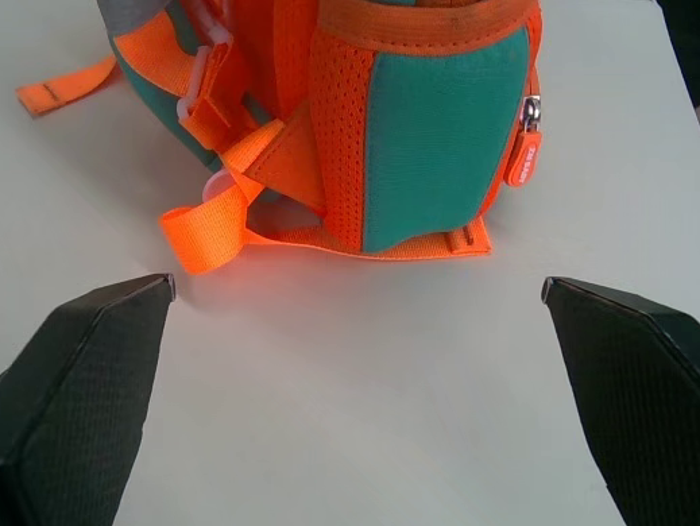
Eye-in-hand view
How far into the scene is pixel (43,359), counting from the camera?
around 6.4 centimeters
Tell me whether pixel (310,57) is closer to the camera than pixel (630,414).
nope
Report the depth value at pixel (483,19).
around 14.1 centimeters
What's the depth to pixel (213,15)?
around 20.9 centimeters
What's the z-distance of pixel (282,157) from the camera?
around 18.0 centimeters
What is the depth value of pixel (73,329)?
around 6.8 centimeters
